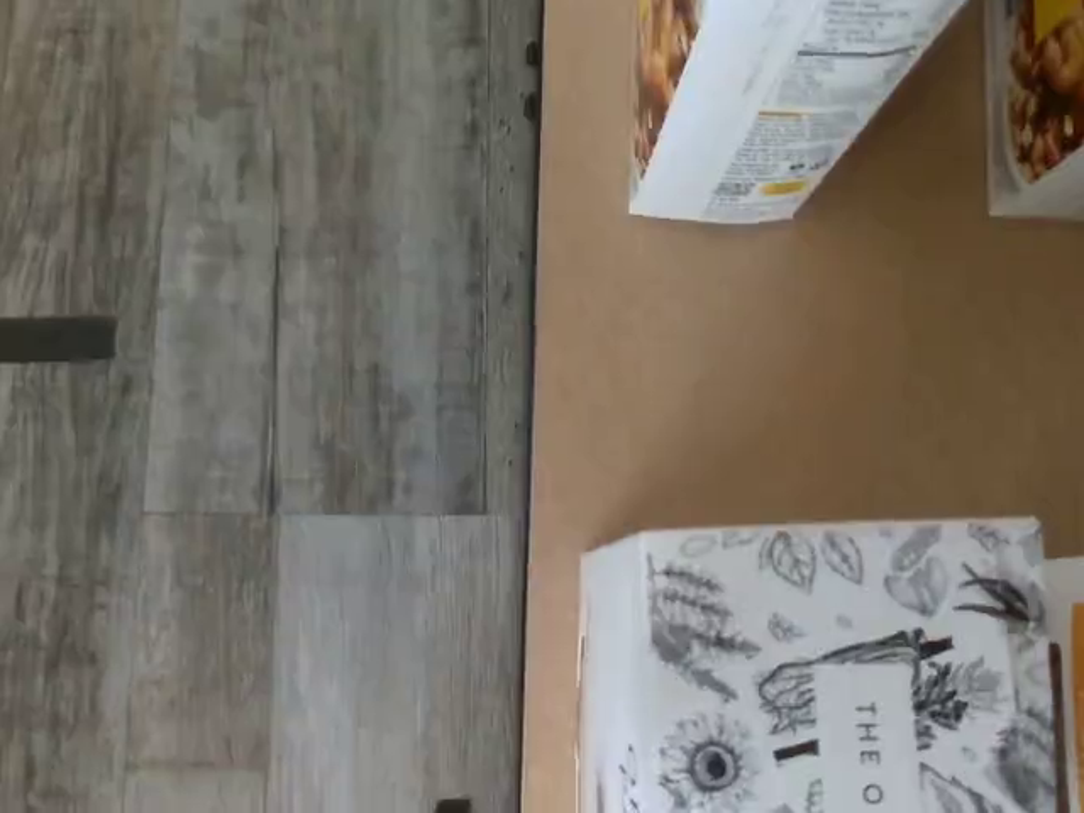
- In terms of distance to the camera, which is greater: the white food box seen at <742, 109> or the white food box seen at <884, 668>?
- The white food box seen at <742, 109>.
